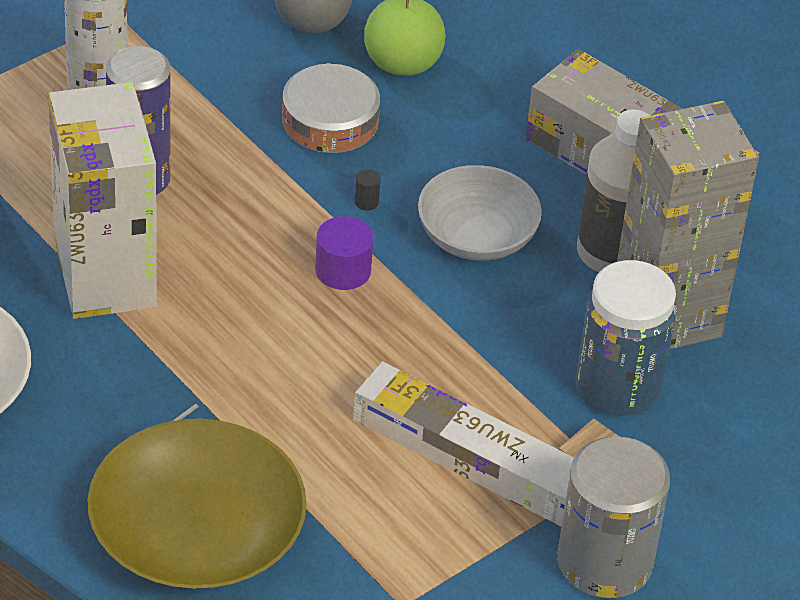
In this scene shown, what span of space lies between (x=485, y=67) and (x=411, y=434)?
18.14 inches

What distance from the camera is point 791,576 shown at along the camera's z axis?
2.223 meters

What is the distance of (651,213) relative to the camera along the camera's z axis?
2284 mm

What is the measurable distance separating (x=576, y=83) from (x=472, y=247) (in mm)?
179

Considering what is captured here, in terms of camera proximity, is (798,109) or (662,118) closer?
(662,118)

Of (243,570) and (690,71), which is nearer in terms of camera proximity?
(243,570)

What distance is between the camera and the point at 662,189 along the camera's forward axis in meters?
2.251

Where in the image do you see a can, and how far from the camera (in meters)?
(613, 516), 2.123 meters

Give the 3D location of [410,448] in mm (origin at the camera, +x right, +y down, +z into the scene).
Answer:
(8, 117, 2286)

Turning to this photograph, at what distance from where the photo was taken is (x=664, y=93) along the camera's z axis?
8.507ft

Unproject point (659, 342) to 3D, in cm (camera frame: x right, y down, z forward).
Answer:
(20.3, 3.3, 226.6)

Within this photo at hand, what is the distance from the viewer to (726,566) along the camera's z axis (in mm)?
2226

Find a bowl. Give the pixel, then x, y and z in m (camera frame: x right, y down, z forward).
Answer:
(479, 212), at (0.068, -0.075, 2.470)

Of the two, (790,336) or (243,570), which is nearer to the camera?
(243,570)

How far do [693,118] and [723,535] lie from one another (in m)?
0.326

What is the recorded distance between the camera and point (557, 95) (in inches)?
97.93

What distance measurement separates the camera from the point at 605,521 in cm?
212.9

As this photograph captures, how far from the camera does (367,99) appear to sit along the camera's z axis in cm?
251.3

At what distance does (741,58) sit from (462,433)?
0.561 m
